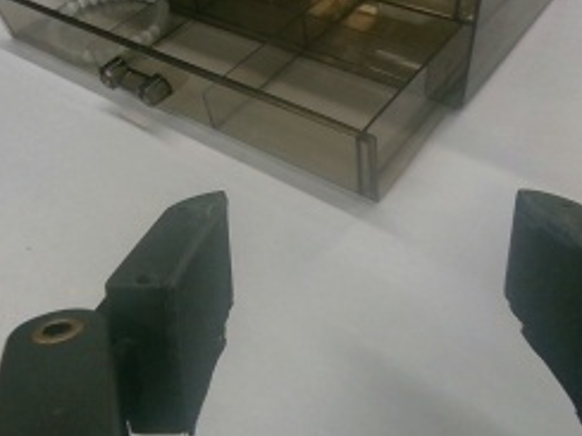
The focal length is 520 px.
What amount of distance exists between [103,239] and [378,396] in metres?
0.11

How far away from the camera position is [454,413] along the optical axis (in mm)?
133

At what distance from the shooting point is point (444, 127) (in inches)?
8.22

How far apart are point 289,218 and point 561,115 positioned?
0.12 m

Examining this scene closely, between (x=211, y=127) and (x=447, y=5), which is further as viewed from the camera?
(x=211, y=127)

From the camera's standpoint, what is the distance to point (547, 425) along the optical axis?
12.8cm

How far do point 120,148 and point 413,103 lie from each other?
12.1 cm

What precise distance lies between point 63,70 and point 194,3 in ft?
0.24

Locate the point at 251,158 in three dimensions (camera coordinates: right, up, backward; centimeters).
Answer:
(-1.5, 2.3, -20.8)

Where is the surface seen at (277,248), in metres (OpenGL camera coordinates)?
(-0.004, -0.011, -0.177)

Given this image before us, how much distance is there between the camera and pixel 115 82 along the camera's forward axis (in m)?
0.23

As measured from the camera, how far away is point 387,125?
0.18m

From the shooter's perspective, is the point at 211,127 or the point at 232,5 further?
the point at 232,5

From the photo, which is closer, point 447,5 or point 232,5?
point 447,5

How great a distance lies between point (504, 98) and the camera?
0.714 feet

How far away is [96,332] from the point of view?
7.0 centimetres

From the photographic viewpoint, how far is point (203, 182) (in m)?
0.20
